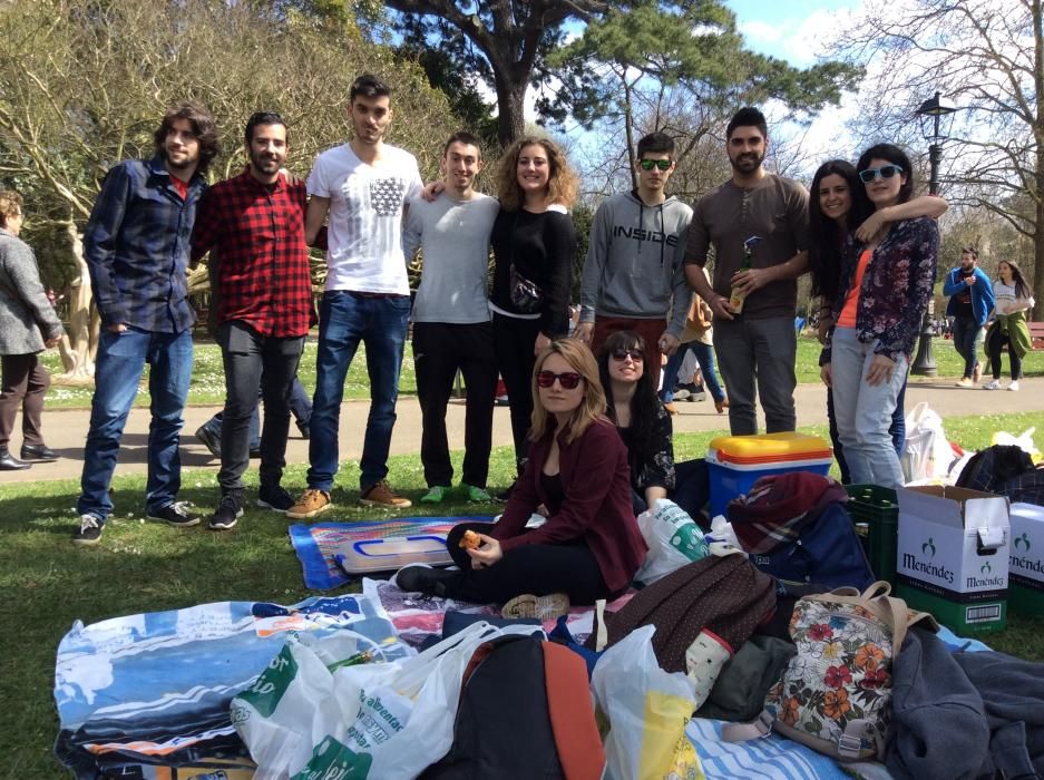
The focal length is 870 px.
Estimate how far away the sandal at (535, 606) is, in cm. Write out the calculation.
Edge pixels: (501, 609), (570, 607)
True span: about 28.1 cm
Span in the image = sqrt((570 - 501)^2 + (609 - 607)^2) = 69 px
Depth = focal length * true span / span in the image = 870 * 28.1 / 69 = 354.3 cm
